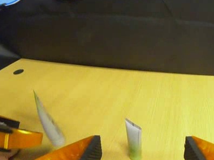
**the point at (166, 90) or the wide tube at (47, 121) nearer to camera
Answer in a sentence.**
Weighing the point at (166, 90) against the wide tube at (47, 121) for camera distance, the nearer is the wide tube at (47, 121).

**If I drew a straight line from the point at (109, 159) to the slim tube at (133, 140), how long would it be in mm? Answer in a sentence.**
From the point at (109, 159) to the slim tube at (133, 140) it is 101 millimeters.

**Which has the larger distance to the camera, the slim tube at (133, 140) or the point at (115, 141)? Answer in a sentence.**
Of the two, the slim tube at (133, 140) and the point at (115, 141), the farther is the point at (115, 141).

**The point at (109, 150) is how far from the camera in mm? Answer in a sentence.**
The point at (109, 150) is at a depth of 346 millimeters.

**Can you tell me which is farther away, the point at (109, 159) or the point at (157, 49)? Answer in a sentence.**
When the point at (109, 159) and the point at (157, 49) are compared by camera distance, the farther is the point at (157, 49).

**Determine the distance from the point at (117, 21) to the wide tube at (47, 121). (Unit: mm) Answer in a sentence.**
From the point at (117, 21) to the wide tube at (47, 121) it is 378 millimeters.

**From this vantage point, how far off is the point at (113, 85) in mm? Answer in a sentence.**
Seen from the camera, the point at (113, 85) lies at a depth of 576 millimeters.

